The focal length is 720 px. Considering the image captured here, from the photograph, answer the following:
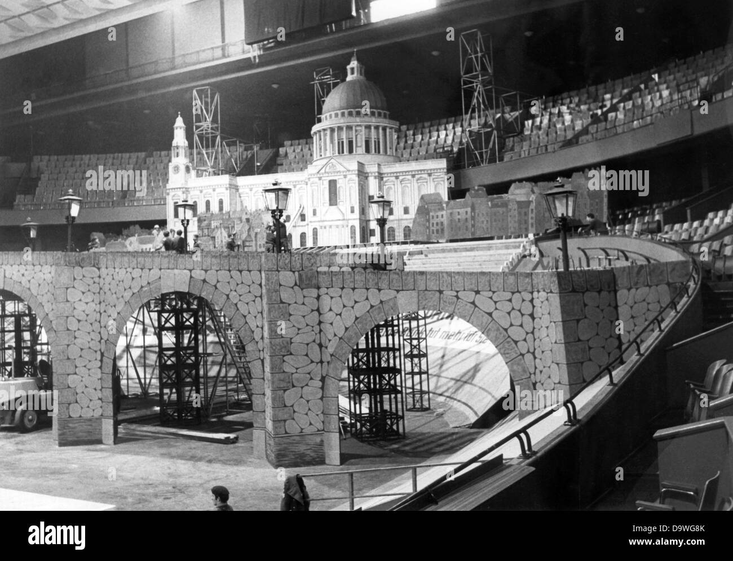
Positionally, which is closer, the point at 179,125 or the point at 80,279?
the point at 80,279

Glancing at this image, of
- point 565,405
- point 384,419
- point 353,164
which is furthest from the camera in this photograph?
point 353,164

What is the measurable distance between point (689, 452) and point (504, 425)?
6.07 meters

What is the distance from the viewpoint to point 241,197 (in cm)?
2869

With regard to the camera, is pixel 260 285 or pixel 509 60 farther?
pixel 509 60

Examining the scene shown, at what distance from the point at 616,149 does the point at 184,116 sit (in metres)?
17.2

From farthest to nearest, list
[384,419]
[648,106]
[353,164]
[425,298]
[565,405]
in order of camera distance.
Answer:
1. [353,164]
2. [648,106]
3. [384,419]
4. [425,298]
5. [565,405]

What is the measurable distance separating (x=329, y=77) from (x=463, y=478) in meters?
23.0

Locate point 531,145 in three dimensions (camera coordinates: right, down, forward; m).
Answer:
(5.79, -4.72, 25.20)

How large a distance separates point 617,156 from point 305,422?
12.9 m

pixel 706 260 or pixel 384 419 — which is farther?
pixel 384 419

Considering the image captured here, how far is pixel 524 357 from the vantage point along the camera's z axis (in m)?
10.5

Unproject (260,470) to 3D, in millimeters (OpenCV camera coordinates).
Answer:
(-1805, 3244, 12289)

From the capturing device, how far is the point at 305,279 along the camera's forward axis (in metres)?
12.6

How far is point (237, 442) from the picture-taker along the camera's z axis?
1439 centimetres

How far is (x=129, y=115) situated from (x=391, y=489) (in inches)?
813

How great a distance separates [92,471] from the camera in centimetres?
1257

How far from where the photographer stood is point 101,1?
33.3 feet

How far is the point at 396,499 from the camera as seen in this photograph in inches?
332

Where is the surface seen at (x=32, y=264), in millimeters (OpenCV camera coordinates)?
(-7223, -341, 15562)

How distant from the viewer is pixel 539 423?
348 inches

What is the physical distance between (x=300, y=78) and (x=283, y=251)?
1472 cm

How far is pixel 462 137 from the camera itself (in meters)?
26.6
